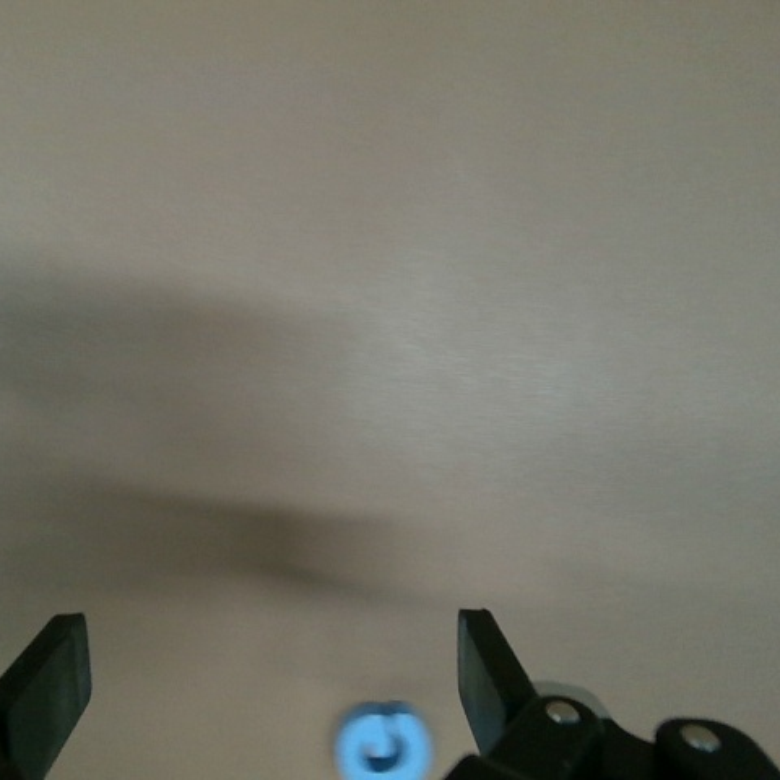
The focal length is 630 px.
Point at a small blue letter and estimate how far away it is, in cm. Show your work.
Position in the image: (381, 746)
Opposite edges: (335, 741), (431, 741)
Apparent size = 431 - 335 = 96 px
True size ≈ 3.4 cm
Distance from the camera = focal length · true size / apparent size = 630 · 3.4 / 96 = 22.3 cm
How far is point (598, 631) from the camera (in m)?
0.229
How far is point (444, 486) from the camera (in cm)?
22.3
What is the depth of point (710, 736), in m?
0.094
